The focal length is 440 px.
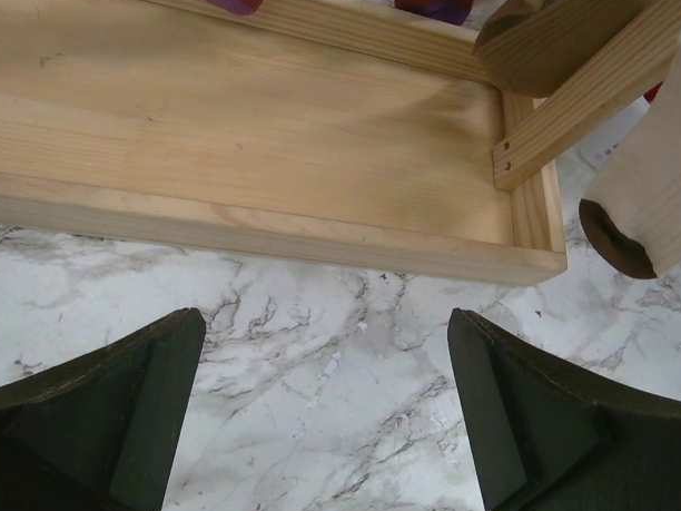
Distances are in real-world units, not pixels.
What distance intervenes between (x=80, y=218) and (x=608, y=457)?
317 millimetres

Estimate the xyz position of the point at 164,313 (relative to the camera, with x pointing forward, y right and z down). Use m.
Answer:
(0.314, -0.127, 0.042)

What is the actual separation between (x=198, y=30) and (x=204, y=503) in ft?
1.256

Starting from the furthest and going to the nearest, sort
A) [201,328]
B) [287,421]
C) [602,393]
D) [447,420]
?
[447,420] → [287,421] → [201,328] → [602,393]

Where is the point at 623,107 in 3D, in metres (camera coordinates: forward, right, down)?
(0.303, 0.199, -0.104)

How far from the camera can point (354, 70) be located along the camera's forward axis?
0.425m

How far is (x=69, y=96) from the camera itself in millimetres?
341

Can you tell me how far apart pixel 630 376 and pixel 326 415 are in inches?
11.63

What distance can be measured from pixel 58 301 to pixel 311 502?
223mm

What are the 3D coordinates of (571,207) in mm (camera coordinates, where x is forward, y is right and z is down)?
(451, 241, -50)

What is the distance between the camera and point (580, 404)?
0.227ft

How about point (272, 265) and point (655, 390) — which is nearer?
point (272, 265)

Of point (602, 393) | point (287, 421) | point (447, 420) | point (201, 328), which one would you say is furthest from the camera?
point (447, 420)

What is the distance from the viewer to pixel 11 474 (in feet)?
0.210

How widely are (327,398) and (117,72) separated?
0.311 meters

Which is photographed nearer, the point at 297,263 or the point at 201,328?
the point at 201,328

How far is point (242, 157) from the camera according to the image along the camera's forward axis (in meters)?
0.364

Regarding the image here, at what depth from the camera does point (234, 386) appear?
31.0 centimetres

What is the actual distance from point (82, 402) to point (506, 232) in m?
0.393

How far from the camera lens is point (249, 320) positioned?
0.328 m

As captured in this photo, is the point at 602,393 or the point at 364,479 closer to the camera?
the point at 602,393

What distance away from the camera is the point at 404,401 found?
339 mm

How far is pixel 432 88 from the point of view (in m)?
0.445
